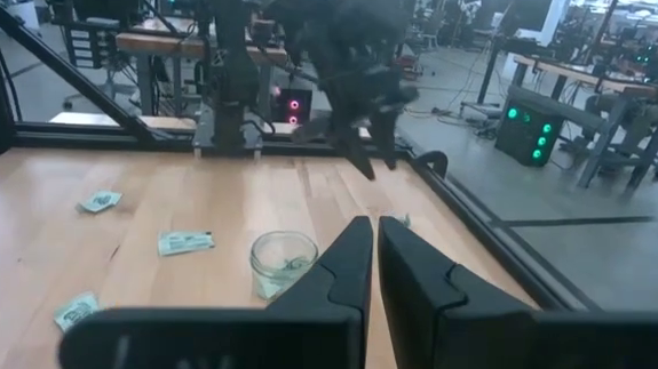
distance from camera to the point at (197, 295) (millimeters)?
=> 390 millimeters
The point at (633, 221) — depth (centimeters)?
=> 267.9 centimeters
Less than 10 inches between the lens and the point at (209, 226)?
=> no
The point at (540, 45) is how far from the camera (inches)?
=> 141.7 inches
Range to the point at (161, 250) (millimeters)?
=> 442 millimeters
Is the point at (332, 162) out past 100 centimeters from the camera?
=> no
